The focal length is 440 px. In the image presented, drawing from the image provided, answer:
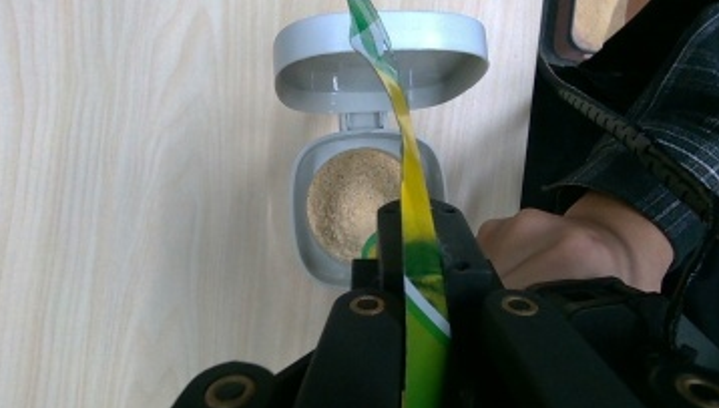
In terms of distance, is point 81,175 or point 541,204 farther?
point 541,204

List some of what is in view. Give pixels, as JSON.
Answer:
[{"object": "small grey plastic flip-lid container", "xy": [370, 212]}]

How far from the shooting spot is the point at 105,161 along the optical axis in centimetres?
28.9

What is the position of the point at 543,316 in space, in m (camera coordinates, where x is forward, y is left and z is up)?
(0.067, -0.029, -0.018)

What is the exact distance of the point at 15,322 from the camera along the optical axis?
28.8 cm

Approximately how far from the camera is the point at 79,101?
11.27 inches

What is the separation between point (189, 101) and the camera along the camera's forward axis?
0.293m

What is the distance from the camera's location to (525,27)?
31.4cm

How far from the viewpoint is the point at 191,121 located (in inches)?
11.55

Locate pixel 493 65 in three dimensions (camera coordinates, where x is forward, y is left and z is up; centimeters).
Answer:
(31.3, -9.7, 10.0)

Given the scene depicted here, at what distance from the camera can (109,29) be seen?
286 millimetres

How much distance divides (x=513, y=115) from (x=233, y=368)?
29.9 centimetres

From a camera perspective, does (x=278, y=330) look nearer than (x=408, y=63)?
No

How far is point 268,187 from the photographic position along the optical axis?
0.300 metres

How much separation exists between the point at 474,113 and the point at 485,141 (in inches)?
0.85

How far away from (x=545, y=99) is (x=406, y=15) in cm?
31.2

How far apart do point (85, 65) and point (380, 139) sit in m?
0.210

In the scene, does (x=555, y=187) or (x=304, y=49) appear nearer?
(x=304, y=49)
